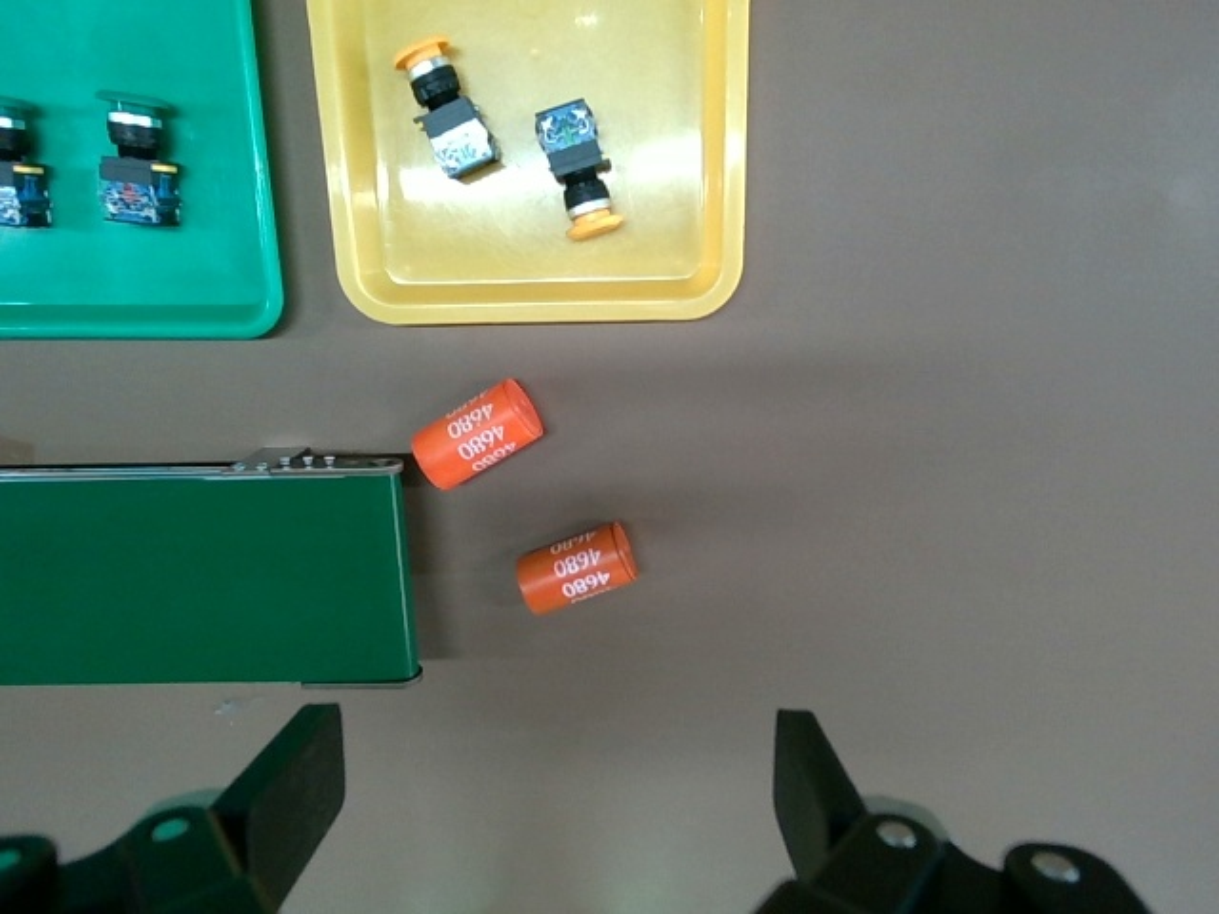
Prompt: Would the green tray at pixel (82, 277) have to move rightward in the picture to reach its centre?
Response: yes

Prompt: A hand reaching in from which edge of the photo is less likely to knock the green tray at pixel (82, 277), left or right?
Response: right

